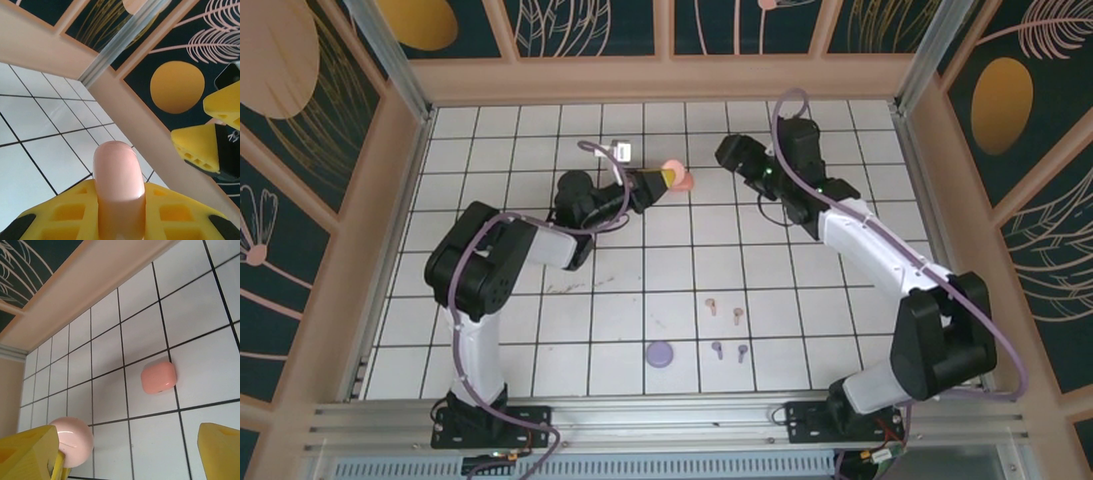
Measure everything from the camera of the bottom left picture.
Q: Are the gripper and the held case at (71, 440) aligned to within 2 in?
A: No.
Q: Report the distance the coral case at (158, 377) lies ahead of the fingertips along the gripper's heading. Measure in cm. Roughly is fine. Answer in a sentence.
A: Along the tool axis, the coral case at (158, 377) sits beyond the tool tip by 19 cm.
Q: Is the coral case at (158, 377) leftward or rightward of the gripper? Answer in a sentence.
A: In the photo, the coral case at (158, 377) is found to the right of the gripper.
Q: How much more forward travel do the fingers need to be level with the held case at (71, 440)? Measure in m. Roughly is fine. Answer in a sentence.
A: Along the tool axis, the held case at (71, 440) sits beyond the tool tip by 0.06 m.
